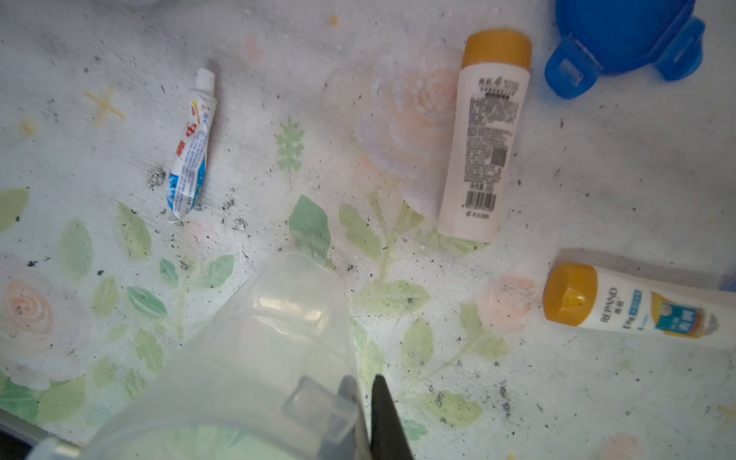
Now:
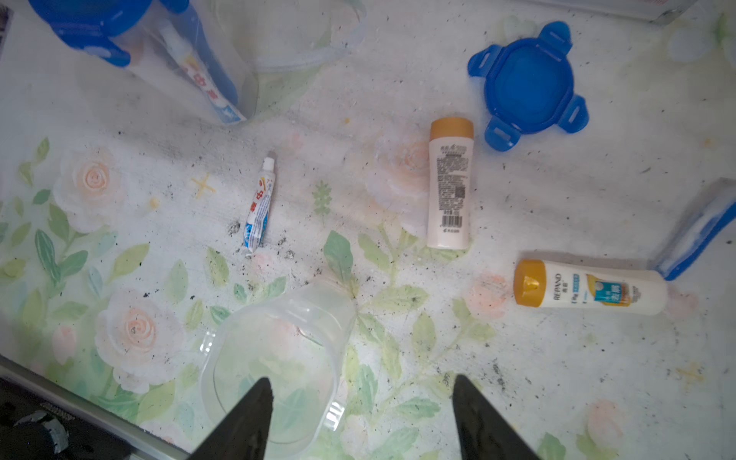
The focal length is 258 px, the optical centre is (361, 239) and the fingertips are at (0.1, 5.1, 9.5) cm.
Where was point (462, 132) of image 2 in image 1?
[516, 58]
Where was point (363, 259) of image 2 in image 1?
[345, 240]
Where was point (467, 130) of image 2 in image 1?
[523, 56]
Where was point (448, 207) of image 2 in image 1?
[478, 178]
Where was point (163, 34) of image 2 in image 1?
out of view
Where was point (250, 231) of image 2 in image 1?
[176, 186]
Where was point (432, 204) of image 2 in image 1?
[452, 171]
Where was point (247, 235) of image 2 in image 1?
[170, 191]
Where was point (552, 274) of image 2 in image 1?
[606, 288]
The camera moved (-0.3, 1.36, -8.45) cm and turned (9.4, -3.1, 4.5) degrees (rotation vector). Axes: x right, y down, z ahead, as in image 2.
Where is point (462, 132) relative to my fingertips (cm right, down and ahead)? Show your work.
In image 1: (516, 58)
Lens distortion: small
With the camera's turn undone = (516, 58) rotated by (-9.4, 3.1, -4.5) degrees = (507, 100)
Parallax in x = 507 - 462 = 45 px
Pixels from centre = 507 - 361 = 146 px
Depth = (focal length * move right - pixels from centre * move ahead) / parallax = (258 * (-0.3) - 146 * (-8.45)) / 45 = (-77.4 - (-1233.7)) / 45 = 1156.3 / 45 = 25.7 cm
Right of the camera ≈ 10.1 cm
Down from the camera ≈ -10.0 cm
Offset = (right, down, depth) - fingertips = (10.1, -10.0, 25.7) - (0.1, 5.1, 9.5) = (10.0, -15.1, 16.2) cm
Between the fingers? no
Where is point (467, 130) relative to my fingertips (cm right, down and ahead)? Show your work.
In image 1: (523, 56)
Lens distortion: small
With the camera's turn undone = (523, 56) rotated by (-9.4, 3.1, -4.5) degrees = (513, 97)
Parallax in x = 513 - 467 = 46 px
Pixels from centre = 513 - 361 = 152 px
Depth = (focal length * move right - pixels from centre * move ahead) / parallax = (258 * (-0.3) - 152 * (-8.45)) / 46 = (-77.4 - (-1284.4)) / 46 = 1207 / 46 = 26.2 cm
Right of the camera ≈ 10.8 cm
Down from the camera ≈ -10.3 cm
Offset = (right, down, depth) - fingertips = (10.8, -10.3, 26.2) - (0.1, 5.1, 9.5) = (10.7, -15.4, 16.7) cm
Between the fingers? no
